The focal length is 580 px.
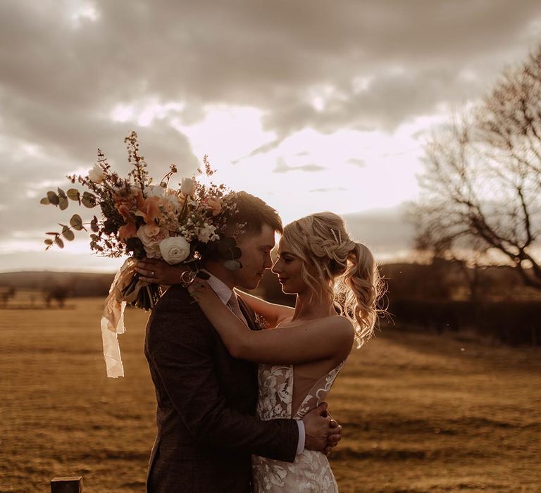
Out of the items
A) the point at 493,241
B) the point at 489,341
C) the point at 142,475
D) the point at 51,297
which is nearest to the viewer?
the point at 142,475

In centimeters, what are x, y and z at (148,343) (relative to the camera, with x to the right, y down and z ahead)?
(-63, 50, 300)

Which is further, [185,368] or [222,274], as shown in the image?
[222,274]

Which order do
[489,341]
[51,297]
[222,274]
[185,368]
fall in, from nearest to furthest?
[185,368]
[222,274]
[489,341]
[51,297]

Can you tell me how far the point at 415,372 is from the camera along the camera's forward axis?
20.6 meters

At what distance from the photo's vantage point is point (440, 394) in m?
15.7

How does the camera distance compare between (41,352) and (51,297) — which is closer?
(41,352)

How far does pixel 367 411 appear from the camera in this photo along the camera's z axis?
12.6 meters

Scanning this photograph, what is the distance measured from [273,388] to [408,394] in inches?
506

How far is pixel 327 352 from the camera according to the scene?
11.4ft

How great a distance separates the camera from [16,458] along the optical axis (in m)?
9.09

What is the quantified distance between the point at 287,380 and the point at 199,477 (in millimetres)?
802

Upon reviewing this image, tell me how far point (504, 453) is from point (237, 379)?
838 cm

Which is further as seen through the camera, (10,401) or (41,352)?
(41,352)

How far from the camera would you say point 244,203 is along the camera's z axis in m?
3.52

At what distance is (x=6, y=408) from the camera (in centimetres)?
1288

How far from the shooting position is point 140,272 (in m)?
3.20

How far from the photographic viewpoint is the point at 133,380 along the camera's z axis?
1673 centimetres

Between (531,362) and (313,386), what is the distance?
951 inches

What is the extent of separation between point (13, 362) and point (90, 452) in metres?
13.3

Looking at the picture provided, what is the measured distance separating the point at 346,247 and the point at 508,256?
21592 mm

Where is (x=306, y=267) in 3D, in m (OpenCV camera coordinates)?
(0.23, 0.13, 3.76)

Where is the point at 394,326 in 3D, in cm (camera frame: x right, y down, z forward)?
(934, 601, 4381)
